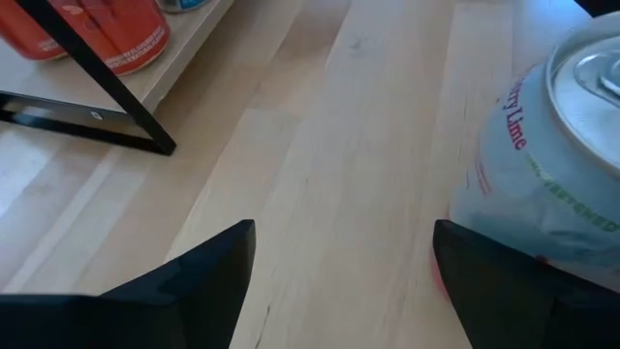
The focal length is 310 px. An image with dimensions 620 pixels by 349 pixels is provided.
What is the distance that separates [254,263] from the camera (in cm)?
18.1

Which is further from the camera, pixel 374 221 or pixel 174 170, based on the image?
pixel 174 170

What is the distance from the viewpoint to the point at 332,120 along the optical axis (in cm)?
22.7

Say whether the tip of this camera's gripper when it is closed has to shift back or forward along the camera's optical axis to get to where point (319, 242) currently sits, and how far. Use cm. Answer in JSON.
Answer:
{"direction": "forward", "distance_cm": 7.2}

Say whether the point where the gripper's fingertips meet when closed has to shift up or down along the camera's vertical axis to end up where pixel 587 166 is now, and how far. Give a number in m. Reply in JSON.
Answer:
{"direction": "up", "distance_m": 0.022}

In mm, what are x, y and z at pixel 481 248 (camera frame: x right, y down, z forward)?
(44, 18, 81)

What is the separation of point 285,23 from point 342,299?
251 mm

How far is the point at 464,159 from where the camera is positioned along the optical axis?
0.196 m

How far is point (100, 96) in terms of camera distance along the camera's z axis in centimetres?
20.4

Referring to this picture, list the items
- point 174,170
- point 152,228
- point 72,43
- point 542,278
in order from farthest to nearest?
point 174,170 → point 152,228 → point 72,43 → point 542,278

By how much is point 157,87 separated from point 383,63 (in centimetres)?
16.8

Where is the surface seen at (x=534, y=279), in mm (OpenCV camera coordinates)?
(46, 21, 64)

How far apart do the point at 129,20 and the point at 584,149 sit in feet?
0.736

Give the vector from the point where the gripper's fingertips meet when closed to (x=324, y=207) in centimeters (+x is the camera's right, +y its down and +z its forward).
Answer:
(-0.3, -0.1, 8.3)

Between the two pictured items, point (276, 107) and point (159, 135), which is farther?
point (276, 107)

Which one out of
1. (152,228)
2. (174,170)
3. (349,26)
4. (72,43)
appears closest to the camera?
(72,43)

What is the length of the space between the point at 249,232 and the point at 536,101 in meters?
0.084

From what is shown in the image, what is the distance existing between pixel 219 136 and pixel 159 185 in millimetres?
55

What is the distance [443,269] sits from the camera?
0.326 ft

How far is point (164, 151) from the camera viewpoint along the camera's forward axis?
0.745ft

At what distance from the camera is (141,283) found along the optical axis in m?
0.063

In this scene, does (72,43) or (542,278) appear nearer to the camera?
(542,278)

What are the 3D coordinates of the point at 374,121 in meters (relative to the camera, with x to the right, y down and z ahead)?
(0.043, -0.040, 0.221)

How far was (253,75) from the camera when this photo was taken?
26.4 cm

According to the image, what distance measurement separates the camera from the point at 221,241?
8.6 centimetres

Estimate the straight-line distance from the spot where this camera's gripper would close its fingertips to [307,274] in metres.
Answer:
0.074

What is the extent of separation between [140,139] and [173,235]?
9.1 cm
